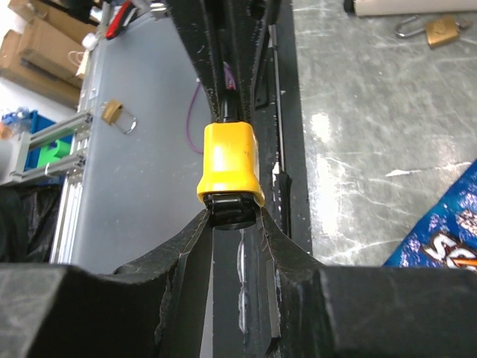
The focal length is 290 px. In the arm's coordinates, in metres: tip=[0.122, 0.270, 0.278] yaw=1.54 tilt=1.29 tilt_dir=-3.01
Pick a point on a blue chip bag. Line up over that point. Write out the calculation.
Blue chip bag: pixel (441, 240)
Going straight down, the gripper lands at: (233, 213)
Offset right in the image ≈ 0.105 m
Offset up in the image ≈ 0.011 m (measured parallel to the ground, though from here the point appears below the landing spot)
Image right, in the arm's axes = (cos(yaw), sin(yaw)) = (cos(1.54), sin(1.54)) = (0.031, 1.000)
Image up, in the arm's axes = (-sin(yaw), cos(yaw)) = (-1.000, 0.031)
Move = offset right * image right + offset up * image up = 0.105 * (0.031, 1.000) + 0.011 * (-1.000, 0.031) = (-0.008, 0.105) m
New position = tip + move = (0.122, 0.270) + (-0.008, 0.105) = (0.114, 0.375) m
Distance to move = sqrt((-0.008)^2 + 0.105^2) = 0.105 m
Lined up before moving (within 0.02 m)? 0.105 >= 0.02, so no
